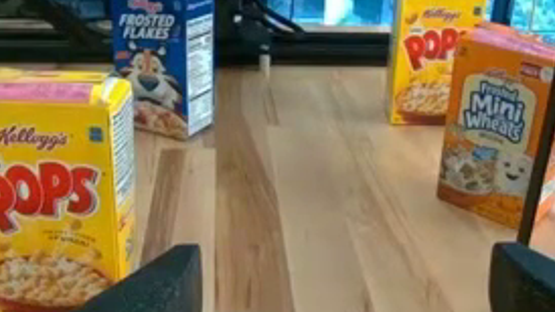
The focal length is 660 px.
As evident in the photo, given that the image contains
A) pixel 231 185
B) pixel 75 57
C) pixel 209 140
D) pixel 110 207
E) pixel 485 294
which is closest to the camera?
pixel 110 207

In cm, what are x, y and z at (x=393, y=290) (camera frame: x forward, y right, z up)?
(37.8, 6.7, -7.8)

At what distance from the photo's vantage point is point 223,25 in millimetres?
733

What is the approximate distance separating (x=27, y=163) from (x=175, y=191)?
0.177 metres

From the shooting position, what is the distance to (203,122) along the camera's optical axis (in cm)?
57.3

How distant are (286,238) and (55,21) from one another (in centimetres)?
43.1

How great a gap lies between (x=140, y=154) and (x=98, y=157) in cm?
22.3

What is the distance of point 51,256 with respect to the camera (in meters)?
0.327

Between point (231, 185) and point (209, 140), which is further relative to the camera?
point (209, 140)

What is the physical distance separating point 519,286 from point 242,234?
13.54 inches

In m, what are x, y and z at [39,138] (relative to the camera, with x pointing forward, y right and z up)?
(0.302, -0.109, 0.008)

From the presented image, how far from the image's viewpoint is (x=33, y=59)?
0.734 m

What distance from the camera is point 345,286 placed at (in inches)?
14.98

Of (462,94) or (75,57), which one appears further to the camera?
(75,57)

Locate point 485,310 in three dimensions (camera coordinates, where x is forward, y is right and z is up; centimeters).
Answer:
(36.3, 11.6, -8.6)

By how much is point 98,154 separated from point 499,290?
237mm

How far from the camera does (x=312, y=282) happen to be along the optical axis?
15.10 inches

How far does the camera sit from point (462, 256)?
0.412 metres

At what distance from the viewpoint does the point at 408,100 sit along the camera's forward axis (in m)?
0.593

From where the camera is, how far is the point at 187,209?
0.454 m

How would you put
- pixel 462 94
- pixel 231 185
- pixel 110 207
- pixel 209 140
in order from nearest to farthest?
1. pixel 110 207
2. pixel 462 94
3. pixel 231 185
4. pixel 209 140

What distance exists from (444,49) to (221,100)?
0.715ft

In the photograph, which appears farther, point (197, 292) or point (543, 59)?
point (543, 59)
